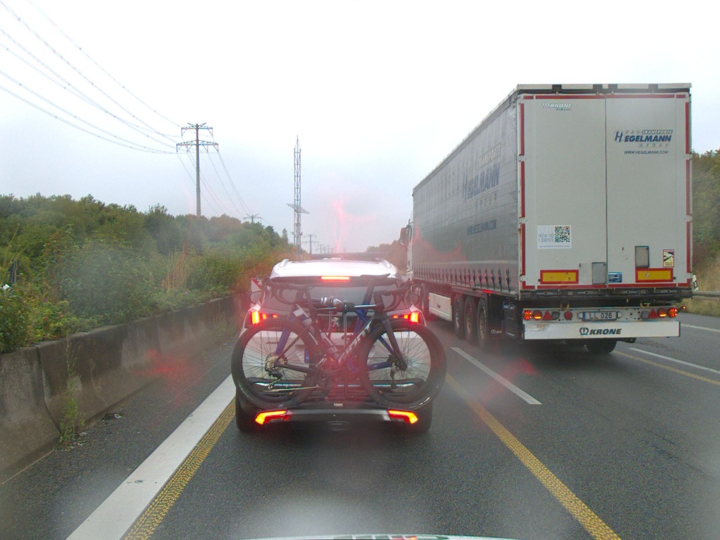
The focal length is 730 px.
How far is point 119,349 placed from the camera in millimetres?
8332

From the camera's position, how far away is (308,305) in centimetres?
565

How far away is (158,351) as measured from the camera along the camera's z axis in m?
10.0

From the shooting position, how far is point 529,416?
7.61 m

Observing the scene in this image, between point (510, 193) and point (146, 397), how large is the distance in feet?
19.9

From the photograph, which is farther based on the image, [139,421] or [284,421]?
[139,421]

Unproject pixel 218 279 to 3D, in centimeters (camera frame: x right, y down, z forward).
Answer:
(-341, 22, 1757)

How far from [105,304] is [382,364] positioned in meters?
4.49

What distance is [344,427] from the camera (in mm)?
5372

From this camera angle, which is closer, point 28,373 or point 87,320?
point 28,373

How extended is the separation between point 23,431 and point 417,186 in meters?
18.4

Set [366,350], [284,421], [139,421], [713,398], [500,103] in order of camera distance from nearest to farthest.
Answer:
[284,421] → [366,350] → [139,421] → [713,398] → [500,103]

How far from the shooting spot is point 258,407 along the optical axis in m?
5.65

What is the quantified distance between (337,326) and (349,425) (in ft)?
3.16

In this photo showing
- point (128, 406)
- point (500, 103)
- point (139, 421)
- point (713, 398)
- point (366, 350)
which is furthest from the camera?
point (500, 103)

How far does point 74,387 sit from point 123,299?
250cm

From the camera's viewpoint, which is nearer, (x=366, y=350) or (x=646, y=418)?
(x=366, y=350)

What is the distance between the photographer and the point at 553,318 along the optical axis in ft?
34.6

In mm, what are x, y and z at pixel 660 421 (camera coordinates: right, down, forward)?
(3029, 1457, 7357)

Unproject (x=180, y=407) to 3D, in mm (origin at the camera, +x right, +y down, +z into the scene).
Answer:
(-1974, 1436, 7990)

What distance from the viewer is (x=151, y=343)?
975 cm

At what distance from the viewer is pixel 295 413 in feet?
17.9

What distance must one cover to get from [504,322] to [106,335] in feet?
23.3
